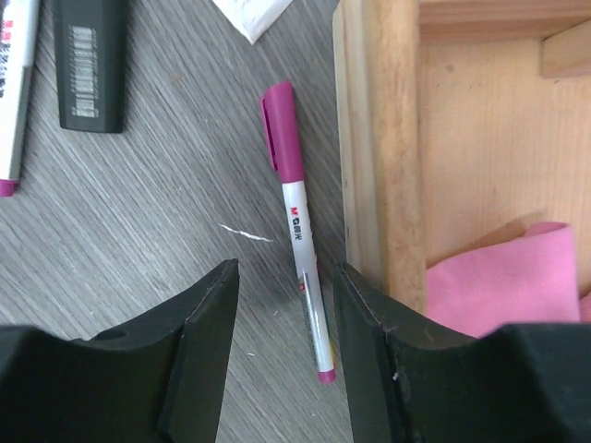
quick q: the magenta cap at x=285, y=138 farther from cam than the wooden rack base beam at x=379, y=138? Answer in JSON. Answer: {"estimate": true}
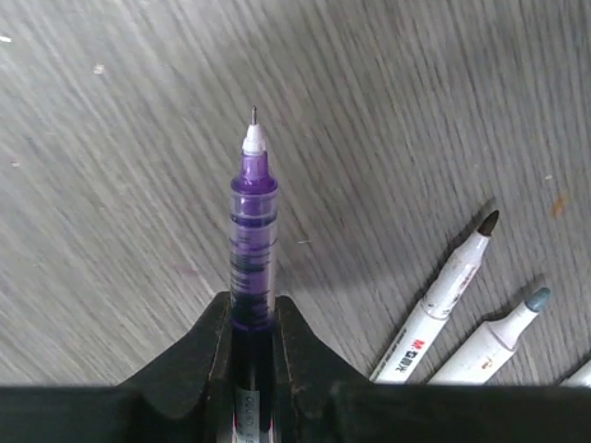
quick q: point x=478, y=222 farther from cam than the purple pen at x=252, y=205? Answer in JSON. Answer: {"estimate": true}
